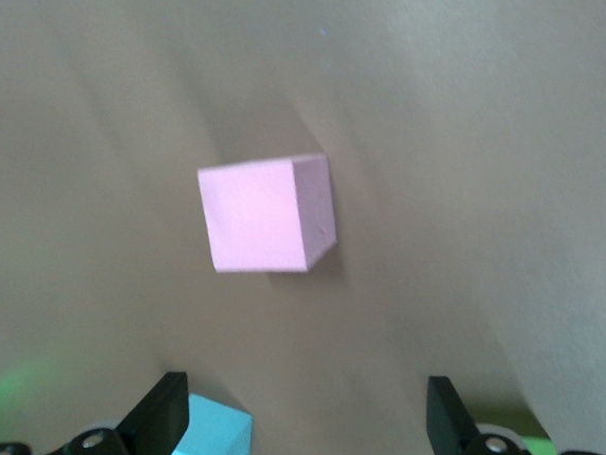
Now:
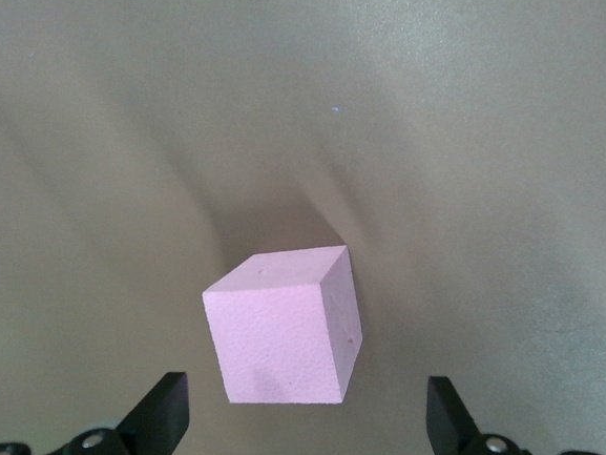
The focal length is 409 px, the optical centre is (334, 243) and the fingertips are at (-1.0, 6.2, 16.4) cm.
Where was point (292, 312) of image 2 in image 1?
[269, 187]
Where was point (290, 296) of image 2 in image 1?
[268, 173]
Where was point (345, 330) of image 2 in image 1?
[316, 220]
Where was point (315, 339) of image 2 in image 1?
[287, 212]
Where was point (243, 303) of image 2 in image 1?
[229, 178]
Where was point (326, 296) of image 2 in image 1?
[298, 177]
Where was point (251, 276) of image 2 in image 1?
[239, 165]
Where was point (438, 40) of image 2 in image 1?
out of view
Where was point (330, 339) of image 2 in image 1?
[299, 212]
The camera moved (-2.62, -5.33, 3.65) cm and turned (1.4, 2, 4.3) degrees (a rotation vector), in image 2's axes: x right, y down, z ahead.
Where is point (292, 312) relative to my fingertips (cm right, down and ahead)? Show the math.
In image 1: (269, 187)
Lens distortion: small
Without the rotation = (269, 187) rotated by (-1.4, -2, -4.3) degrees = (251, 202)
Parallax in y = 202 − 312 = -110 px
Pixels from centre = 202 − 243 = -41 px
Depth = (focal length × move down − pixels from centre × move ahead) / parallax = (409 × (-5.33) − (-41) × 3.65) / (-110) = (-2179.97 − (-149.65)) / (-110) = -2030.32 / (-110) = 18.5 cm
Right of the camera = (x − centre x) × depth / focal length = (292 − 334) × 18.5 / 409 = -1.9 cm
Down from the camera = (y − centre y) × depth / focal length = (312 − 243) × 18.5 / 409 = 3.1 cm
From the fingertips = (right, down, depth) − fingertips = (-1.9, 3.1, 18.5) − (-1.0, 6.2, 16.4) = (-0.9, -3.1, 2.1) cm
Would the fingertips close on that exact spot? no
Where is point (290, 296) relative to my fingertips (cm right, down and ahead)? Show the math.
In image 1: (268, 173)
Lens distortion: small
Without the rotation = (268, 173) rotated by (-1.4, -2, -4.3) degrees = (249, 189)
Parallax in y = 189 − 296 = -107 px
Pixels from centre = 189 − 243 = -54 px
Depth = (focal length × move down − pixels from centre × move ahead) / parallax = (409 × (-5.33) − (-54) × 3.65) / (-107) = (-2179.97 − (-197.1)) / (-107) = -1982.87 / (-107) = 18.5 cm
Right of the camera = (x − centre x) × depth / focal length = (290 − 334) × 18.5 / 409 = -2.0 cm
Down from the camera = (y − centre y) × depth / focal length = (296 − 243) × 18.5 / 409 = 2.4 cm
From the fingertips = (right, down, depth) − fingertips = (-2.0, 2.4, 18.5) − (-1.0, 6.2, 16.4) = (-1.0, -3.8, 2.1) cm
Would the fingertips close on that exact spot? no
